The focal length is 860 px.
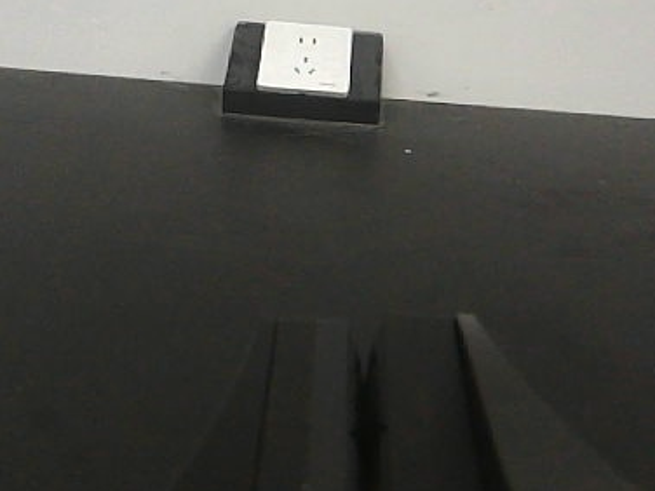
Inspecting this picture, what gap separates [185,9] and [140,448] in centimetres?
55.6

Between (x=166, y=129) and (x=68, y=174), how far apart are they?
0.118 meters

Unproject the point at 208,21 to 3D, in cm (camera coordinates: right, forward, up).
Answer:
(-11.9, 83.9, 22.2)

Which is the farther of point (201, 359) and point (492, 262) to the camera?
point (492, 262)

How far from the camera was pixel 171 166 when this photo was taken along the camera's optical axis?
666 millimetres

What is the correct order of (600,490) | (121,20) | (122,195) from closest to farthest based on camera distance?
(600,490), (122,195), (121,20)

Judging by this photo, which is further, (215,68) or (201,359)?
(215,68)

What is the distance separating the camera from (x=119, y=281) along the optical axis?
50.8 centimetres

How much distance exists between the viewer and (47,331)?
456 millimetres

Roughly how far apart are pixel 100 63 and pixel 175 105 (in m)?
0.121

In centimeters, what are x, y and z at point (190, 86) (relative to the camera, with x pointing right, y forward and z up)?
(-13.7, 85.6, 16.0)

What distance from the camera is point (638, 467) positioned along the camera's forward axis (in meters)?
0.392

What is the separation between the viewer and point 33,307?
47.7 cm

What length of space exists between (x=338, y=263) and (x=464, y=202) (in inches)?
5.62

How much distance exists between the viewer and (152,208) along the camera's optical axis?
1.963 ft

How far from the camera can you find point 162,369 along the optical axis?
1.424 feet

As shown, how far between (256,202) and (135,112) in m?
0.214

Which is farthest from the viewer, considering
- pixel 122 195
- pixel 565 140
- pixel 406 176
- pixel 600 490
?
pixel 565 140

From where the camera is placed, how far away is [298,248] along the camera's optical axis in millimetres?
558

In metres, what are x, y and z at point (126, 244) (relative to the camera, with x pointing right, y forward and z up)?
(-0.126, 0.547, 0.001)

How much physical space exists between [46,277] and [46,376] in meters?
0.097

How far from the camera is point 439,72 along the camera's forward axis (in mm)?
852

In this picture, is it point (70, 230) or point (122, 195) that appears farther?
point (122, 195)
